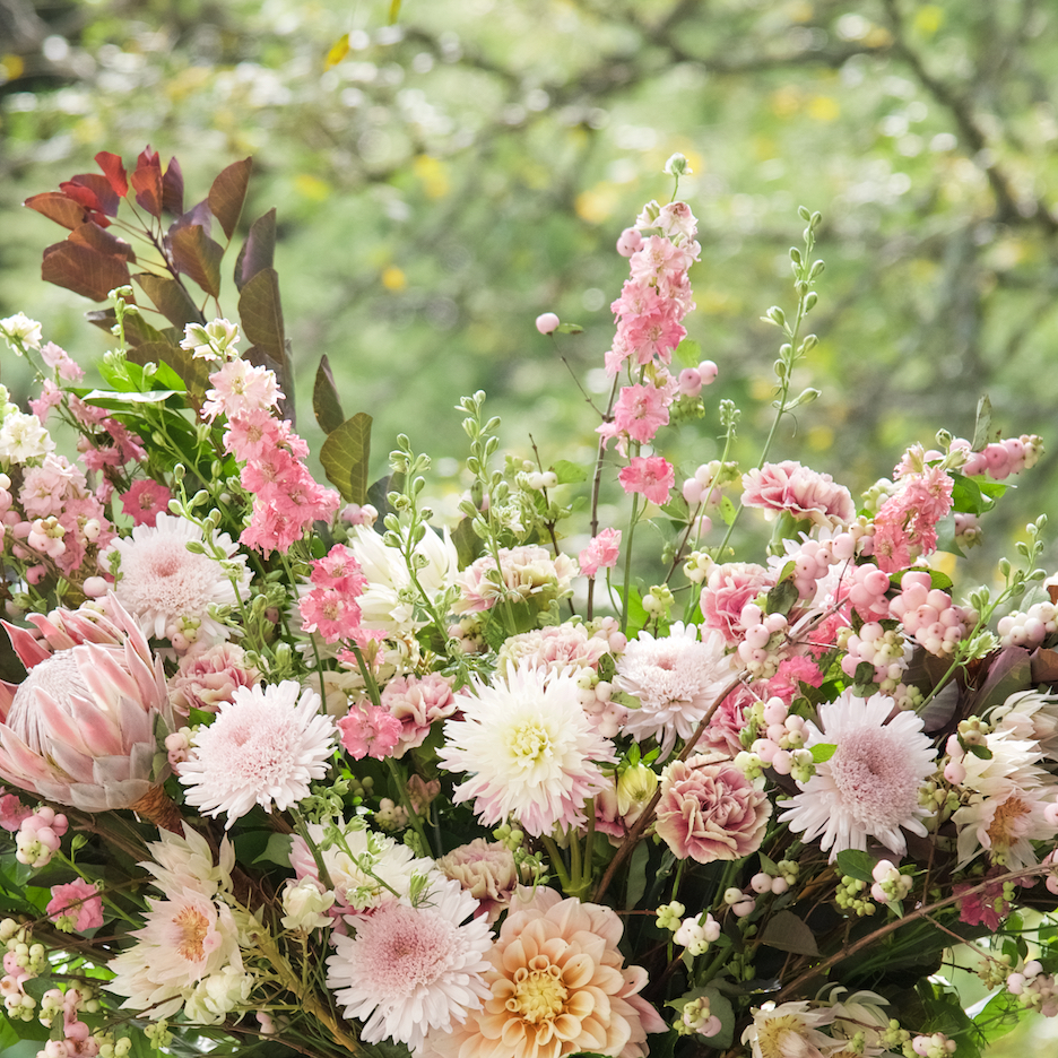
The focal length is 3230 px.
If I'm looking through this camera, how far away is the pink king protea @ (x=78, y=714)?
1.70 meters
Estimate how far from the lens the flower arrangement is.
1.75 meters
What's the spatial distance between the flower arrangement @ (x=367, y=722) and the pink king protea @ (x=78, y=714)?
0.16 meters
